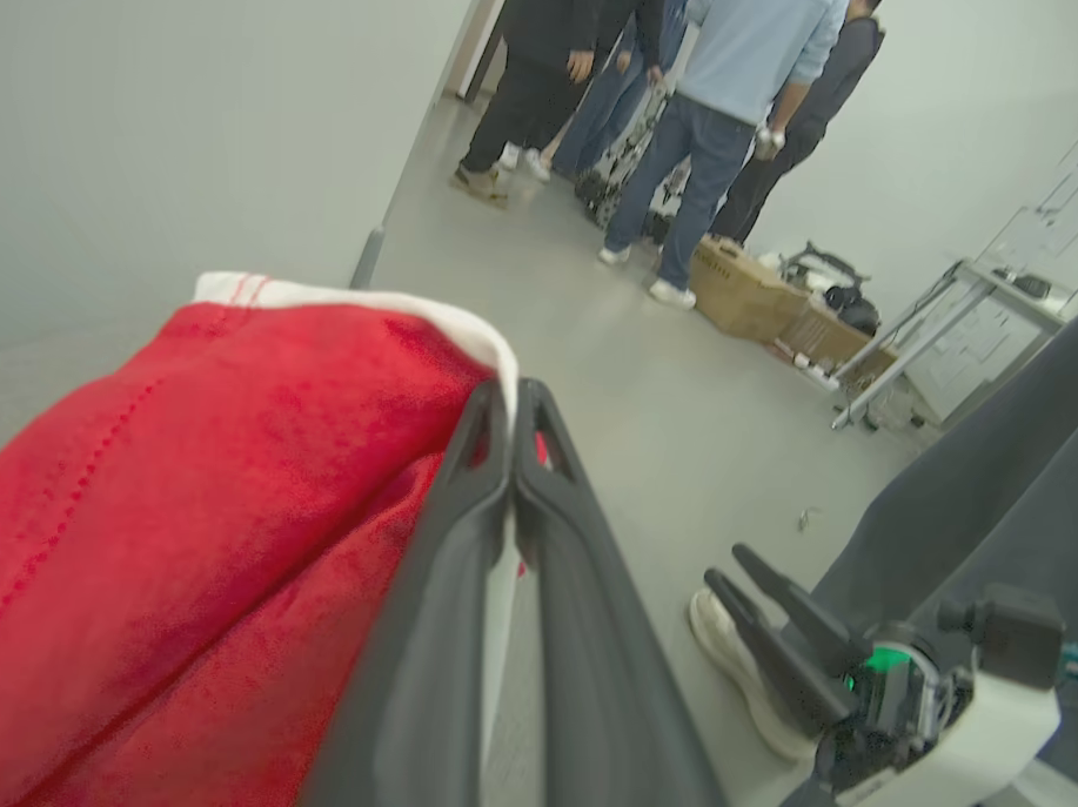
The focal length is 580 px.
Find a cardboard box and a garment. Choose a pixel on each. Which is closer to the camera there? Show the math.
Cardboard box: at (749, 303), depth: about 265.4 cm
Garment: at (764, 4), depth: about 215.1 cm
Comparison: 215.1 < 265.4
Closer to the camera: garment
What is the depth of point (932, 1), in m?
3.053
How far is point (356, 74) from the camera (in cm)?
87.6
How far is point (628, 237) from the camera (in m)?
2.819
